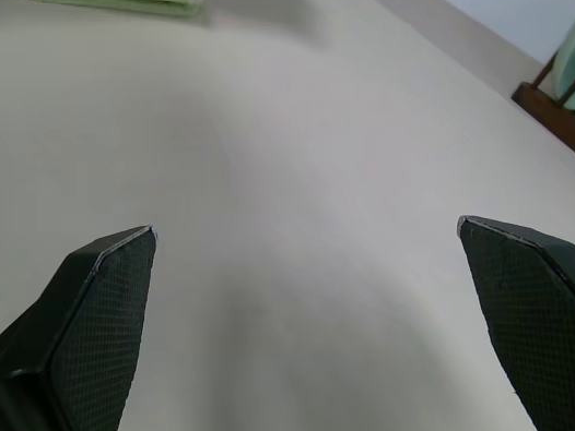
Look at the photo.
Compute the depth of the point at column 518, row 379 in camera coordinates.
8.1 cm
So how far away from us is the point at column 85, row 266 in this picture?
7.0 cm
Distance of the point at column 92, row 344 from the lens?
6.6 cm
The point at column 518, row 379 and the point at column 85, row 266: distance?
8.0 cm
